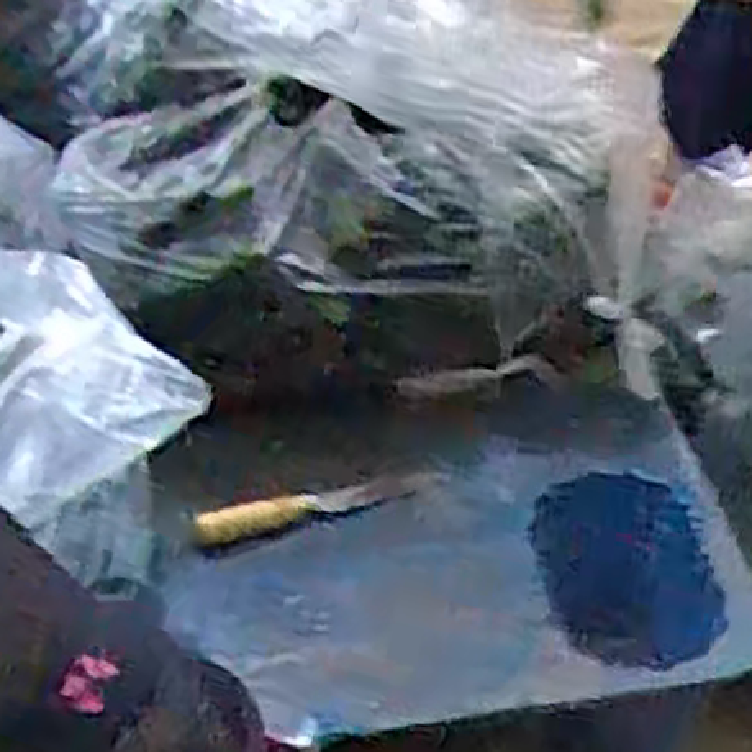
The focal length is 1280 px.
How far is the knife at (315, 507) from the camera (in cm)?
97.1
